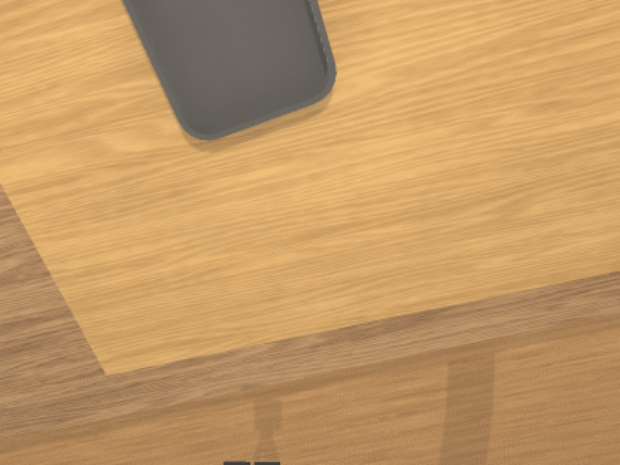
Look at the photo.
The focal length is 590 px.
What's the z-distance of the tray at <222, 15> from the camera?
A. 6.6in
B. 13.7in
B. 13.7in
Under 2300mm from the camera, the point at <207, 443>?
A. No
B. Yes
B. Yes
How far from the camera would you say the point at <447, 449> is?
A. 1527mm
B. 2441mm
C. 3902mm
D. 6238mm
A. 1527mm
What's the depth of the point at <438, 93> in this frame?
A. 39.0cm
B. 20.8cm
A. 39.0cm
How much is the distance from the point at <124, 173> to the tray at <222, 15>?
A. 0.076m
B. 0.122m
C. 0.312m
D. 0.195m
B. 0.122m
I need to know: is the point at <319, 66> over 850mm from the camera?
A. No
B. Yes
A. No
